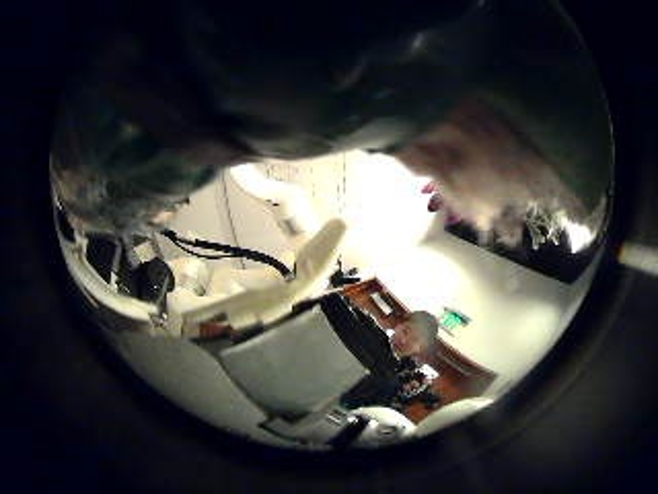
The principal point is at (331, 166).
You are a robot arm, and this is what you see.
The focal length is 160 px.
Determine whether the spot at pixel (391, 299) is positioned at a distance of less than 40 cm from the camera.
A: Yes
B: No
B
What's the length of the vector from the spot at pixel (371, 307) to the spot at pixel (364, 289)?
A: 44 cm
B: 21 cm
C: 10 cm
B
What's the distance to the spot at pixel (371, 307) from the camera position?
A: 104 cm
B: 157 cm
A
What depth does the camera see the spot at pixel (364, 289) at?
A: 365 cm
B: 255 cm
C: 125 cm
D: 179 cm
C
